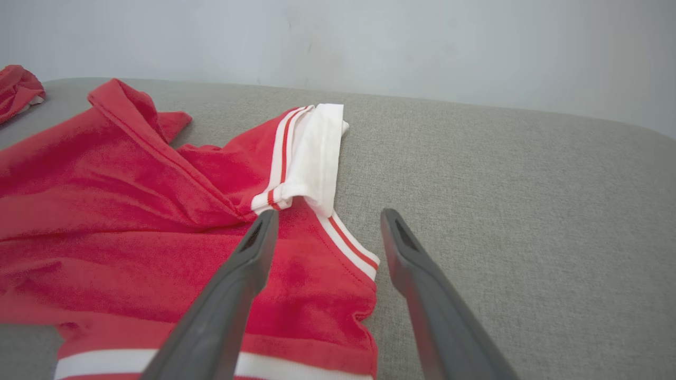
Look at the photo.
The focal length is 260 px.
Report the point-to-point distance between pixel (563, 104) and pixel (131, 153). Answer in centimeters. Round it.
61 centimeters.
Report the point-to-point distance between pixel (397, 89) and pixel (381, 125). Answer in centimeters. Round it.
26 centimeters.
Report the point-to-point distance between pixel (296, 217) and pixel (306, 317). Answer in centimeters. Round it.
7 centimeters.
Estimate depth: pixel (397, 89). Answer in centimeters. Round it.
49 centimeters.
Let me know whether pixel (85, 262) is farther from the camera than 7 centimeters. Yes or no?
Yes.
Is it the case that pixel (306, 317) lies farther from the camera than pixel (131, 153)? Yes or no?
No.
Guess how far pixel (296, 217) is from the lens. Answer in centimeters. Round it.
18 centimeters.
Compare the depth of pixel (563, 104) and pixel (381, 125); which is closer to the camera?
Pixel (381, 125).
